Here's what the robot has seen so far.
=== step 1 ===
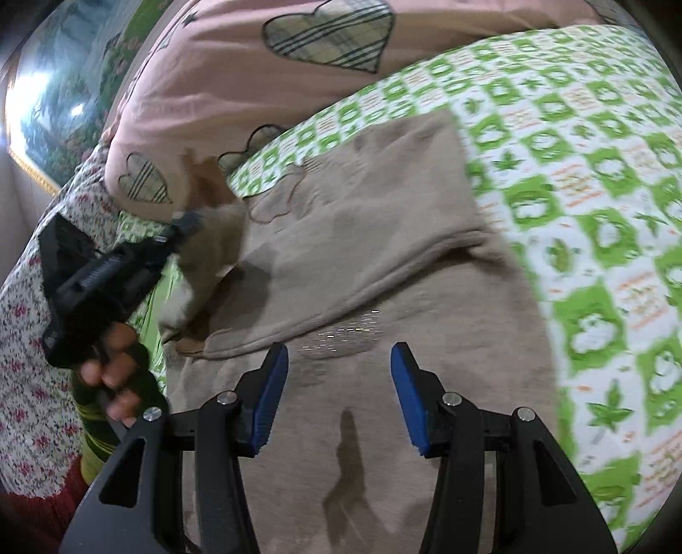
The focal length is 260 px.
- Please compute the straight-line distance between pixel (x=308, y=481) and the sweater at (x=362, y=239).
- 202 millimeters
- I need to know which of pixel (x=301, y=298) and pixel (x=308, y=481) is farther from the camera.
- Pixel (x=301, y=298)
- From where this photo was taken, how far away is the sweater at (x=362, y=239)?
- 230 millimeters
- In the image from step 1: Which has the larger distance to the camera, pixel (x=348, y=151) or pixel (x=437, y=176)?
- Pixel (x=348, y=151)
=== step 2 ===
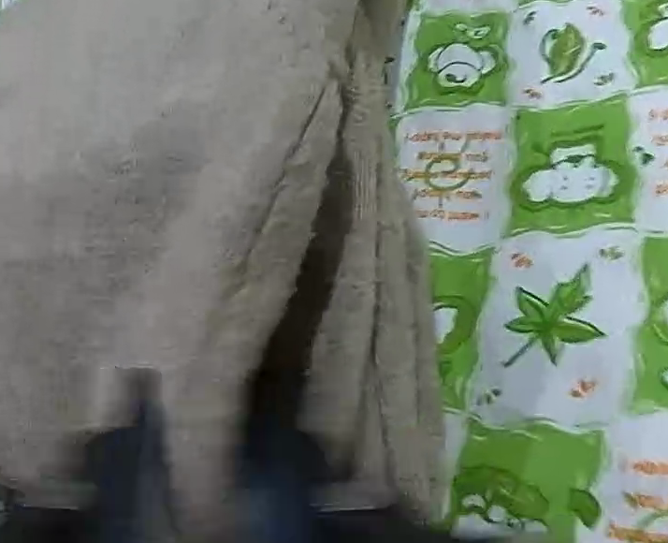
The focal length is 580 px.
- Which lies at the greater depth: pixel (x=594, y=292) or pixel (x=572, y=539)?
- Pixel (x=594, y=292)
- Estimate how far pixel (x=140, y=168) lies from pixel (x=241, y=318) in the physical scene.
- 51 millimeters
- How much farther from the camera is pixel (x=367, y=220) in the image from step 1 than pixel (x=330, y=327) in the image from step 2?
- 108 millimeters
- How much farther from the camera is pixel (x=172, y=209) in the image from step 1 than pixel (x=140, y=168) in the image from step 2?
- 501 millimeters
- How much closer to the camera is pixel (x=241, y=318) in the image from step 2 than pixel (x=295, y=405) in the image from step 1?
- 80 millimeters
